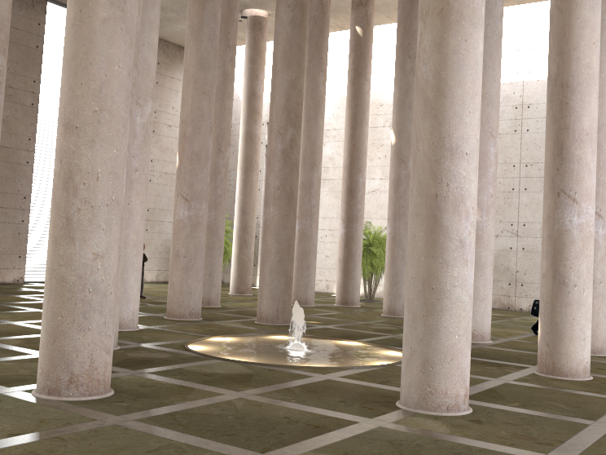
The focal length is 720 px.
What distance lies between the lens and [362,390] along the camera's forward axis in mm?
9364

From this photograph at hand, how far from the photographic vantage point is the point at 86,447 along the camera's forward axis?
621 centimetres

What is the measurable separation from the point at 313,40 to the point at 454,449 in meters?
18.1

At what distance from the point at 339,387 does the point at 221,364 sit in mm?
2130

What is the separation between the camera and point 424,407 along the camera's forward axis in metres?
8.19

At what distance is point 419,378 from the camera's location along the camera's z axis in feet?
27.0

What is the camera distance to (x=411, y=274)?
8.43 m

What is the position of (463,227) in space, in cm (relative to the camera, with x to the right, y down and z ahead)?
(185, -1, 826)

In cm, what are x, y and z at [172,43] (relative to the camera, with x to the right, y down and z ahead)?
(-575, -808, 3167)

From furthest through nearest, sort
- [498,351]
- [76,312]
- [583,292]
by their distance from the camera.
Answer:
1. [498,351]
2. [583,292]
3. [76,312]

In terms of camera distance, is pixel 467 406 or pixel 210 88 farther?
pixel 210 88

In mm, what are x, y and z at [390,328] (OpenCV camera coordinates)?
(2103, 2409, 17364)

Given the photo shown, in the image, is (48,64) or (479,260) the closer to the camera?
(479,260)

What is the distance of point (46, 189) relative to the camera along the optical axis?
27.2 m

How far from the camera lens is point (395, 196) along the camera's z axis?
20669 mm

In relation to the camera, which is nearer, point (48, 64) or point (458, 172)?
point (458, 172)

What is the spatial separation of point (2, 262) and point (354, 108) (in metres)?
13.3

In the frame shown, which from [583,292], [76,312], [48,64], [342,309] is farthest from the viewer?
[48,64]

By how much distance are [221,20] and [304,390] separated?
1424cm

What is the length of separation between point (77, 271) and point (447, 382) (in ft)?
14.1

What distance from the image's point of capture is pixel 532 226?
82.7ft

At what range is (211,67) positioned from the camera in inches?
669

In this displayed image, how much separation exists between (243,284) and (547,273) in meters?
16.1
